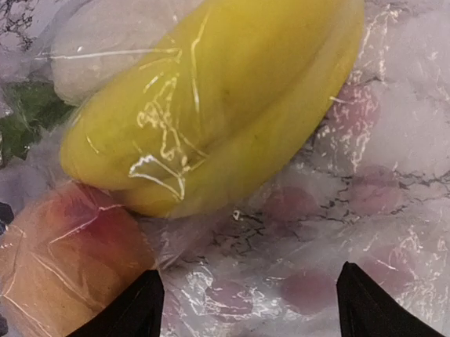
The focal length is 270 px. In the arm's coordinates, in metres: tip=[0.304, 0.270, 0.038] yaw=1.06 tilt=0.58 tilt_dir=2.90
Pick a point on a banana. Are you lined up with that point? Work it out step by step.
Banana: at (276, 11)
Where the gripper would land: (260, 259)
Error right in the image ≈ 0.013 m
Error up in the image ≈ 0.086 m
Image right, in the arm's axes = (cos(yaw), sin(yaw)) = (cos(1.06), sin(1.06)) = (0.489, 0.872)
Image up, in the arm's axes = (-sin(yaw), cos(yaw)) = (-0.872, 0.489)
Move = error right × image right + error up × image up = 0.013 × (0.489, 0.872) + 0.086 × (-0.872, 0.489) = (-0.069, 0.053) m
Target = tip + move = (0.304, 0.270) + (-0.069, 0.053) = (0.235, 0.323) m
Length of the move = √((-0.069)² + 0.053²) = 0.087 m
Lined up (within 0.02 m)? 0.087 ≥ 0.02, so no
